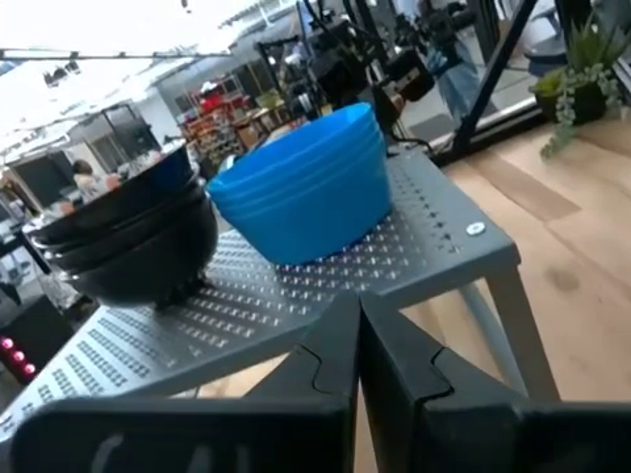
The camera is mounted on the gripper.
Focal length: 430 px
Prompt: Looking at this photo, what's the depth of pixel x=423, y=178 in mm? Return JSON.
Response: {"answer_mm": 330}

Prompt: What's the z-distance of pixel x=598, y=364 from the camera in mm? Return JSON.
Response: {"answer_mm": 275}

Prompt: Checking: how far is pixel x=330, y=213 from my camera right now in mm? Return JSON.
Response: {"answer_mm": 265}

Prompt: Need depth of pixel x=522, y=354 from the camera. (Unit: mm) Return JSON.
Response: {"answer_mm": 232}

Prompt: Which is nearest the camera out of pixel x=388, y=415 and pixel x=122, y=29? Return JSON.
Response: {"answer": "pixel x=388, y=415"}

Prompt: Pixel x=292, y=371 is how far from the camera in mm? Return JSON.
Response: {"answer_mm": 65}

